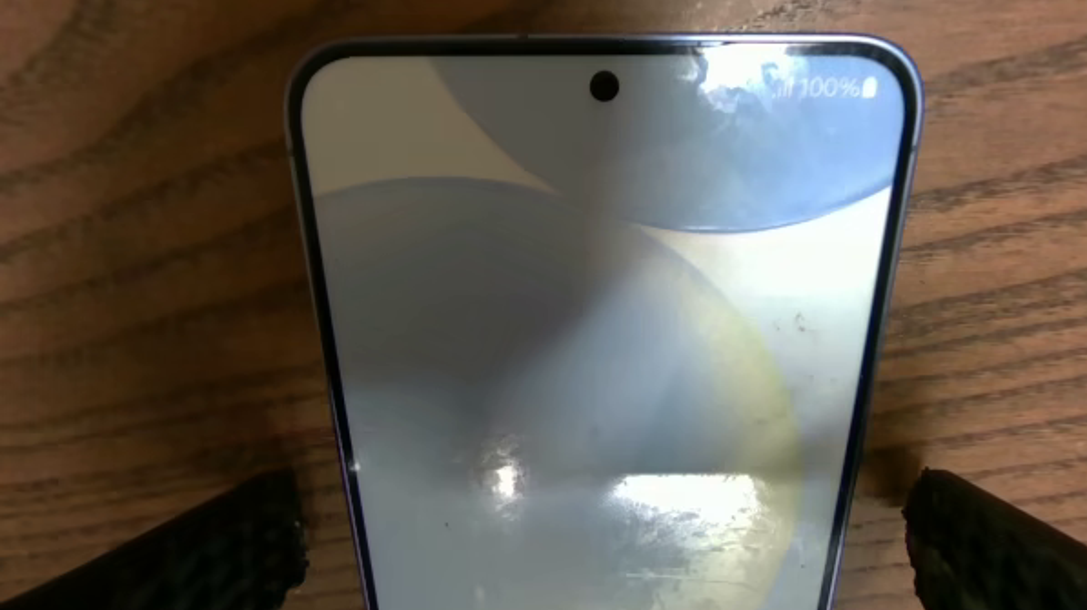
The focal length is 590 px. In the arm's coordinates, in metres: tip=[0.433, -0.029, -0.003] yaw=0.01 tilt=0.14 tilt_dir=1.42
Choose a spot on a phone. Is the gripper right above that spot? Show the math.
Phone: pixel (601, 206)
Spot straight below the gripper: (578, 505)
Error right in the image ~ 0.002 m
Error up in the image ~ 0.050 m
Image right, in the arm's axes = (cos(yaw), sin(yaw)) = (cos(0.01), sin(0.01)) = (1.000, 0.010)
Image up, in the arm's axes = (-sin(yaw), cos(yaw)) = (-0.010, 1.000)
Move = error right * image right + error up * image up = 0.002 * (1.000, 0.010) + 0.050 * (-0.010, 1.000) = (0.002, 0.050) m
Target = tip + move = (0.433, -0.029) + (0.002, 0.050) = (0.435, 0.021) m
Distance to move = sqrt(0.002**2 + 0.050**2) = 0.050 m
Lined up (within 0.02 m)? 0.050 >= 0.02, so no
